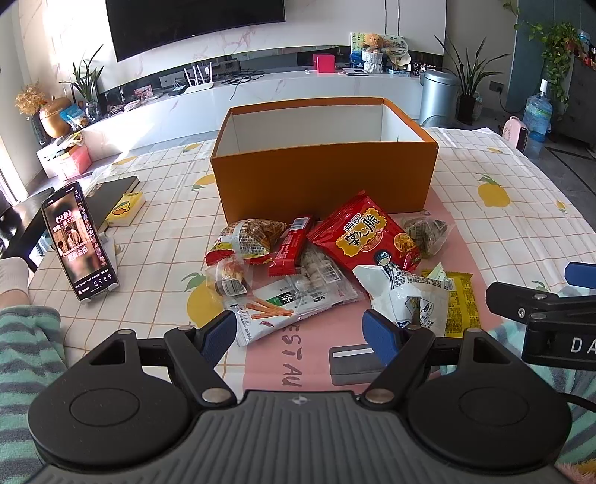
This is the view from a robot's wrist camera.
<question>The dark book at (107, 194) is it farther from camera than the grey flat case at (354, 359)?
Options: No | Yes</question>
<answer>Yes</answer>
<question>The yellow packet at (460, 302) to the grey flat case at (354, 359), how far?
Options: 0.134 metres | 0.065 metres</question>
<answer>0.134 metres</answer>
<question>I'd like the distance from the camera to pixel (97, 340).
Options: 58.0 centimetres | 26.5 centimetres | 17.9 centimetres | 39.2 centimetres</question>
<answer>26.5 centimetres</answer>
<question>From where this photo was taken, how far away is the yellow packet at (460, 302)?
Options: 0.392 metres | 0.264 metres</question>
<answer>0.264 metres</answer>
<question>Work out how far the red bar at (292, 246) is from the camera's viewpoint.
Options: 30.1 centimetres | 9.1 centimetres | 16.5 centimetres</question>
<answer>30.1 centimetres</answer>
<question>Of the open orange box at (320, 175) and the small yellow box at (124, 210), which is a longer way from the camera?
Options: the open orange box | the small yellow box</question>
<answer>the small yellow box</answer>
